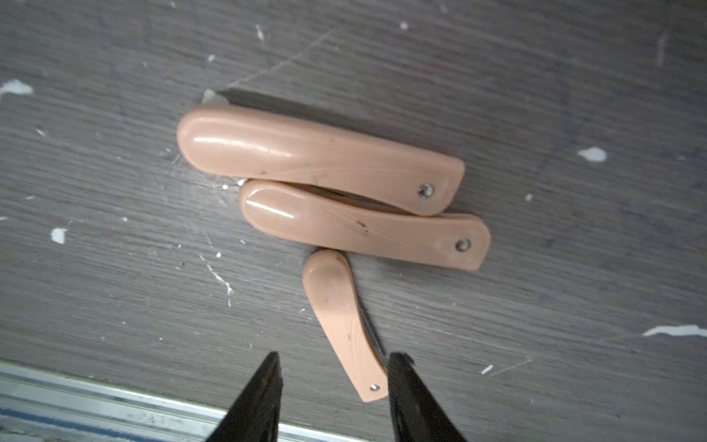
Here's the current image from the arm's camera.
The separation between the fingertips and the peach knife at 239,141 measures 8 centimeters.
